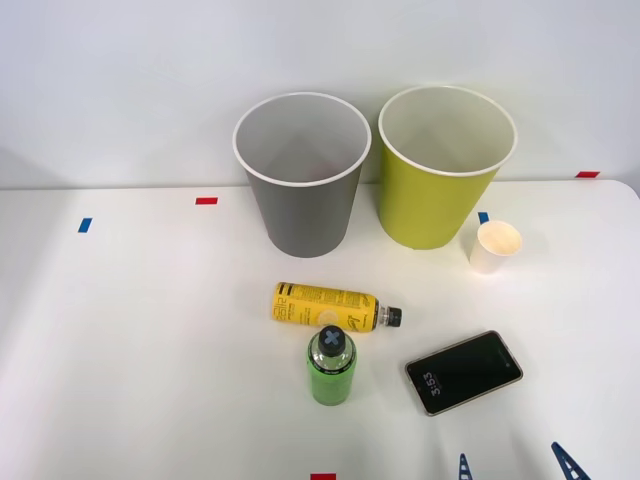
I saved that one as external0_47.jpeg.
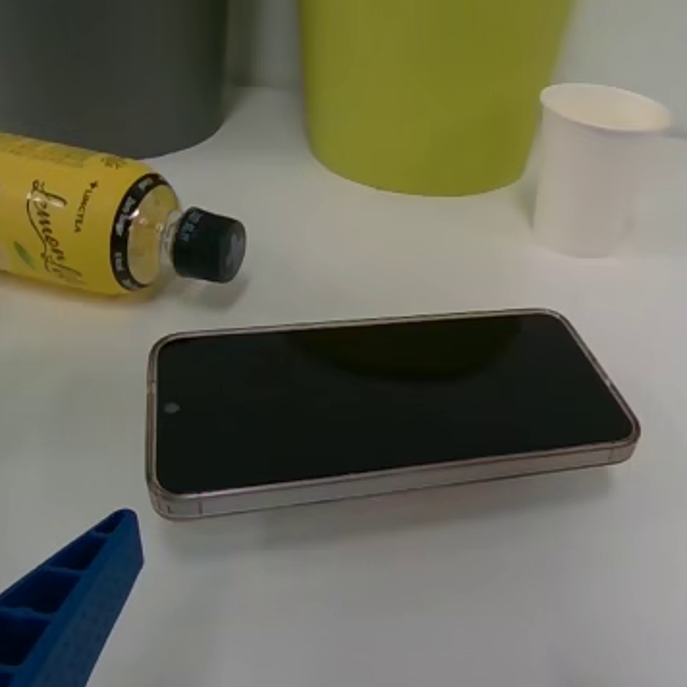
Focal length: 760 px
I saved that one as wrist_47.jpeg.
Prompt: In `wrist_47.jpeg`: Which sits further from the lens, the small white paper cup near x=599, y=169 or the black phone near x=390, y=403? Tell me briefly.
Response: The small white paper cup is more distant.

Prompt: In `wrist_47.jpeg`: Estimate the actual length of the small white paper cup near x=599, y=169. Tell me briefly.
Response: It measures roughly 3.9 inches.

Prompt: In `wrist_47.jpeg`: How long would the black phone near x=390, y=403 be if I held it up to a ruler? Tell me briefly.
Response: close to 6.4 inches

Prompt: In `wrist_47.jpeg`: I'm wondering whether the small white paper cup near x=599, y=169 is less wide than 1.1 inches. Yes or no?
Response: No

